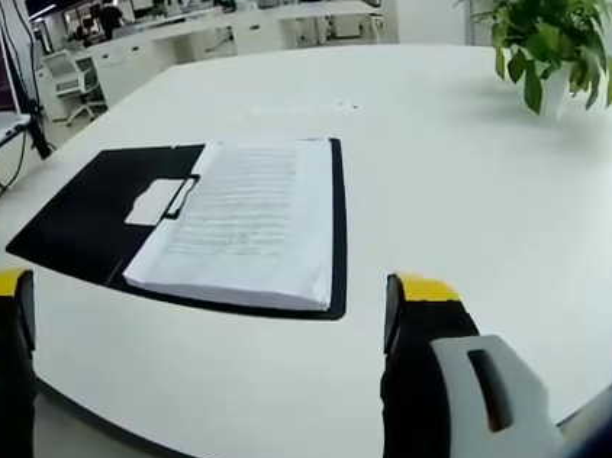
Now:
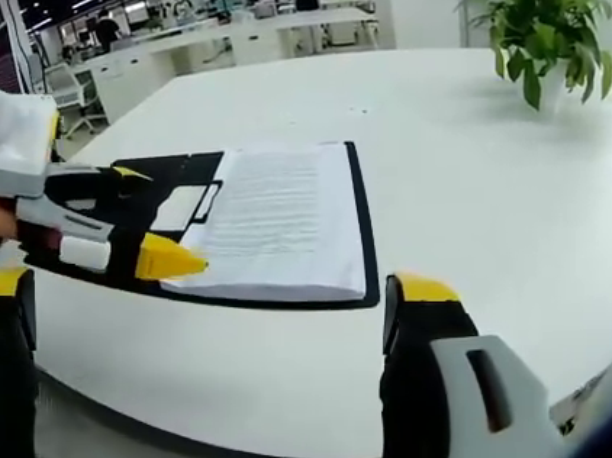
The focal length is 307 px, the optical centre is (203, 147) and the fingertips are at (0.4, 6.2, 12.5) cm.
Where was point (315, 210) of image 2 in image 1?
[286, 211]
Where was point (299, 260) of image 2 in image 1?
[260, 263]
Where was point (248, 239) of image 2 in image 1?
[214, 238]
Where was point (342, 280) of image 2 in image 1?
[303, 287]
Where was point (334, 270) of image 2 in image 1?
[296, 276]
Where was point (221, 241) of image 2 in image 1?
[187, 238]
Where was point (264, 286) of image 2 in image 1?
[222, 288]
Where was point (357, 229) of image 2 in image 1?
[330, 232]
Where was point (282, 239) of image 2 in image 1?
[247, 240]
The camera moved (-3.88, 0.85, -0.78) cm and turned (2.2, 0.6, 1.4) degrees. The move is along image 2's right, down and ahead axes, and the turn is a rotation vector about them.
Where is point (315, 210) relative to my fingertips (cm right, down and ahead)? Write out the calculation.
Same point in image 1: (286, 211)
Lens distortion: too large to triangulate
Depth by eye: about 34.7 cm
Right of the camera: about 13.5 cm
Down from the camera: about 7.7 cm
Offset = (right, down, depth) - fingertips = (13.5, 7.7, 34.7) - (0.4, 6.2, 12.5) = (13.1, 1.5, 22.2) cm
Between the fingers? no
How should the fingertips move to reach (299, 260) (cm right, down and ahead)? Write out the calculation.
Same point in image 1: (260, 263)
Lens distortion: too large to triangulate
Depth by eye: about 28.5 cm
Right of the camera: about 9.7 cm
Down from the camera: about 11.4 cm
Offset = (right, down, depth) - fingertips = (9.7, 11.4, 28.5) - (0.4, 6.2, 12.5) = (9.3, 5.2, 16.0) cm
Between the fingers? no
